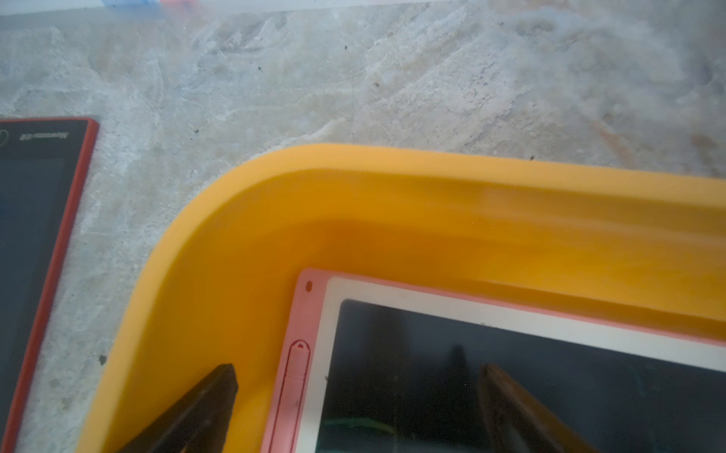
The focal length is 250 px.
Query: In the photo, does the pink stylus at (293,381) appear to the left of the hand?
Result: Yep
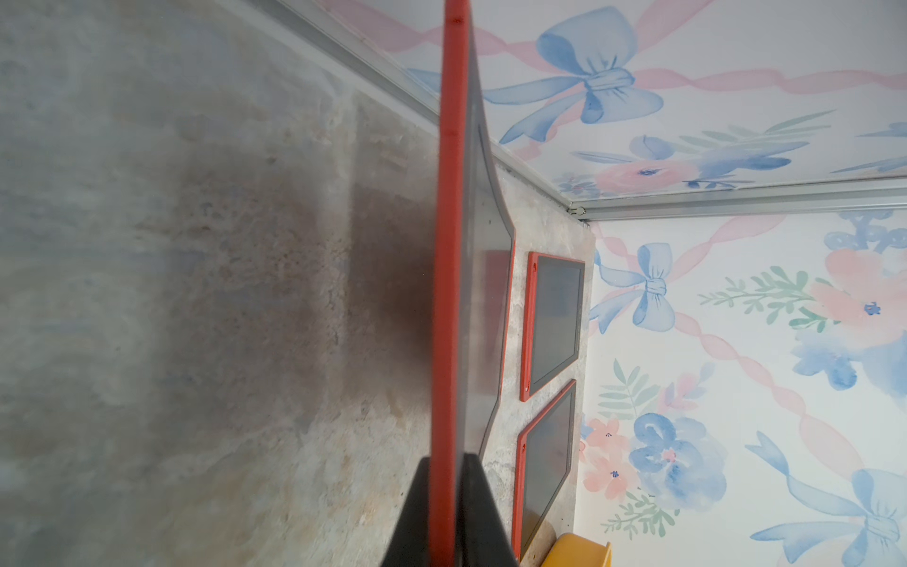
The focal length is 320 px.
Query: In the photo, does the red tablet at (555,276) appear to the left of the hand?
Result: Nope
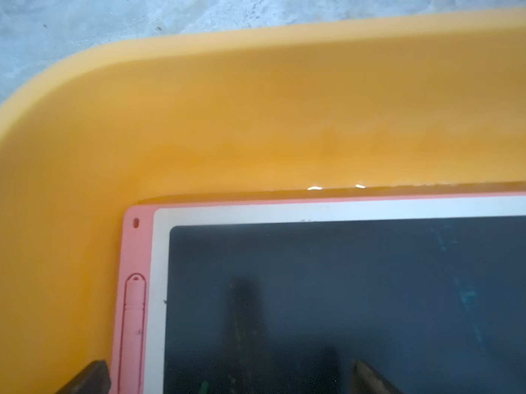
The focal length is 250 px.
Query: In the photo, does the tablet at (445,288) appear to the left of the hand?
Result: Nope
